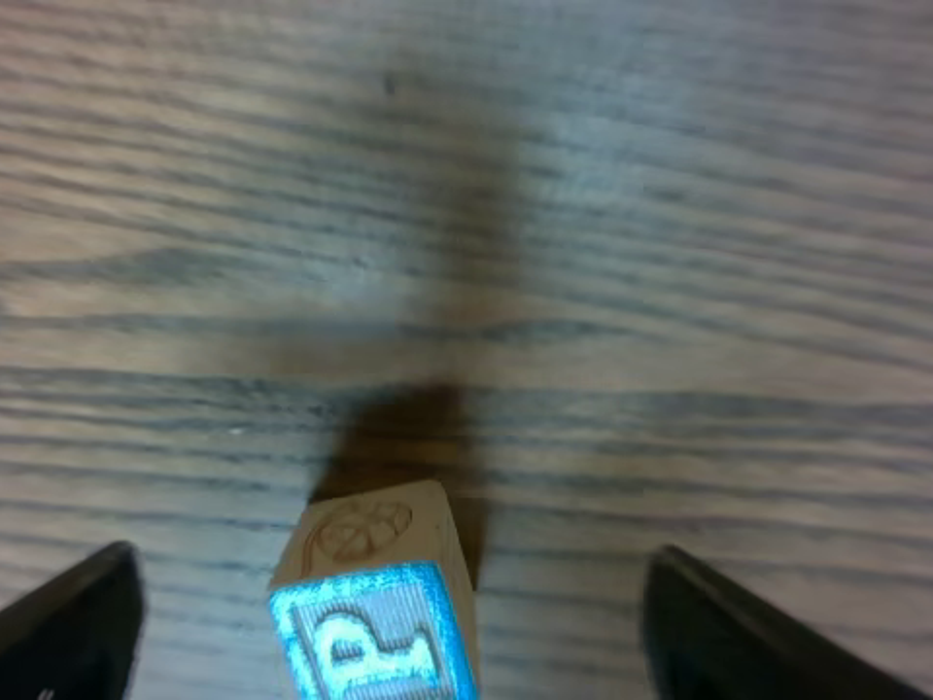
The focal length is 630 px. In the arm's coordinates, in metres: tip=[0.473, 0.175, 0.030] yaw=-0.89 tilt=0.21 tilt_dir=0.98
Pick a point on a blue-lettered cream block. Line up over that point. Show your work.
Blue-lettered cream block: at (370, 586)
Spot straight below the gripper: (389, 565)
Error right in the image ~ -0.002 m
Error up in the image ~ -0.002 m
Image right, in the arm's axes = (cos(yaw), sin(yaw)) = (cos(-0.89), sin(-0.89)) = (0.629, -0.777)
Image up, in the arm's axes = (-sin(yaw), cos(yaw)) = (0.777, 0.629)
Move = error right * image right + error up * image up = -0.002 * (0.629, -0.777) + (-0.002) * (0.777, 0.629) = (-0.003, 0.000) m
New position = tip + move = (0.473, 0.175) + (-0.003, 0.000) = (0.470, 0.175) m
Length of the move = sqrt((-0.003)**2 + 0.000**2) = 0.003 m
Lined up before the move (within 0.02 m)? 0.003 < 0.02, so yes
